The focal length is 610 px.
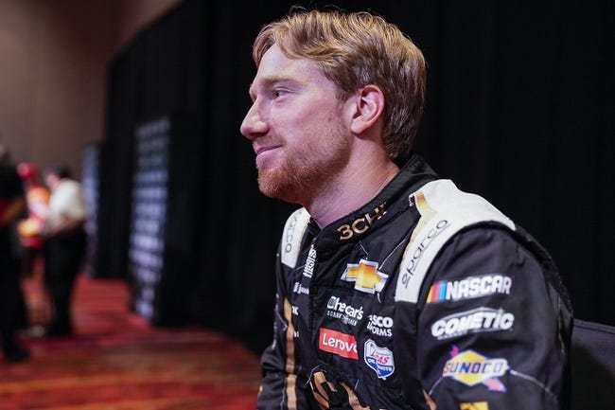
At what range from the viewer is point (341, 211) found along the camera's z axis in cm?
118

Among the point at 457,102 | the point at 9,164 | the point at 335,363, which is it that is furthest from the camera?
the point at 9,164

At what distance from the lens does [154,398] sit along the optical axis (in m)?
3.33

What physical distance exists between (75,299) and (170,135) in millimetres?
2594

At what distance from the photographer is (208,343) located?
472cm

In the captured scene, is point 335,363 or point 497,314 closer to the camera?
point 497,314

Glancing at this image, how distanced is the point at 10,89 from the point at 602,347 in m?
9.89

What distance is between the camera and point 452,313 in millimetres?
816

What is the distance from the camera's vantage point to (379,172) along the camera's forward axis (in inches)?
46.1

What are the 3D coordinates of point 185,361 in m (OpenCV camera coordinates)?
(-0.82, 1.05, 4.14)

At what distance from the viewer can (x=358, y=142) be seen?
1169 mm

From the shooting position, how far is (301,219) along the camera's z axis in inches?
52.8

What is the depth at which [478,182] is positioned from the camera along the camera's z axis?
2.47m

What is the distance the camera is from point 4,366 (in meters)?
3.80

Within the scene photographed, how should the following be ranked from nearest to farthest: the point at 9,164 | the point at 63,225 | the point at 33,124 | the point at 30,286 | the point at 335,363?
the point at 335,363 → the point at 9,164 → the point at 63,225 → the point at 30,286 → the point at 33,124

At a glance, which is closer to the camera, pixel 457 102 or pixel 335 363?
pixel 335 363

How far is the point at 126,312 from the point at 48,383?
2449 mm

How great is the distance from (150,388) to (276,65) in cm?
280

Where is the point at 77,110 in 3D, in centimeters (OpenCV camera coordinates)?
(-366, -150, 976)

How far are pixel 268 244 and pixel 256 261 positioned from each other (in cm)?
23

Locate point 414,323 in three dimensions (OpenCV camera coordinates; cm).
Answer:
(15, 17, 88)

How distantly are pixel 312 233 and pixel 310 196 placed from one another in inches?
3.8
